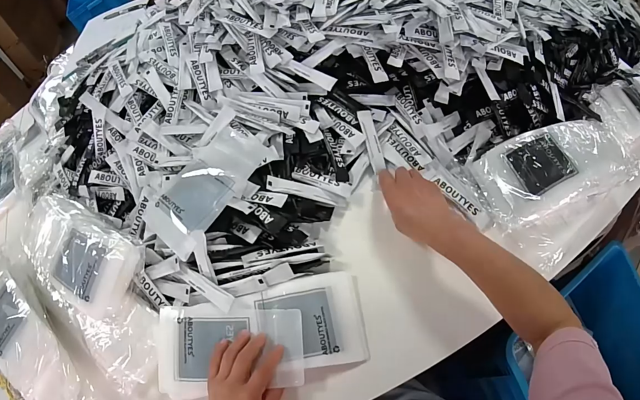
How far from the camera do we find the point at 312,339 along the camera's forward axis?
0.400m

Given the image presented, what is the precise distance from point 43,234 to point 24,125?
2.266ft

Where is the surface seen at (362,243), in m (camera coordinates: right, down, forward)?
(0.062, 0.062, 0.489)

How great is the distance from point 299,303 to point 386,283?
123 mm

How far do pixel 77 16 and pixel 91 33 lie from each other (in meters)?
1.612

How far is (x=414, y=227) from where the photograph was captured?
0.428 meters

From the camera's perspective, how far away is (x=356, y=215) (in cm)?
51.0

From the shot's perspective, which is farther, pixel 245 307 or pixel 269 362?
pixel 245 307

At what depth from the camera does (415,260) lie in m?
0.467

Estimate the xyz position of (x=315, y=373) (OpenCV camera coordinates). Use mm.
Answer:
(-1, 221, 397)

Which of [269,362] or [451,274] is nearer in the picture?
[269,362]

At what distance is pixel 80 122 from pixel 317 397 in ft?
2.085

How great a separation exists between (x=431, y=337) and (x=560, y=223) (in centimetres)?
27.7

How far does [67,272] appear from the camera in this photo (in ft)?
1.308

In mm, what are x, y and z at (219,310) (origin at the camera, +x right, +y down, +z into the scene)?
(-130, 144, 415)

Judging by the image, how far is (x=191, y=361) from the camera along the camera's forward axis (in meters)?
0.381

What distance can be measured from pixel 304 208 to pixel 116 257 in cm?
28.0

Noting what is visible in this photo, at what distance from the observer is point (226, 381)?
350mm

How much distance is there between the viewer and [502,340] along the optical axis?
48.6 centimetres

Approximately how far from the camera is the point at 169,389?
0.372m
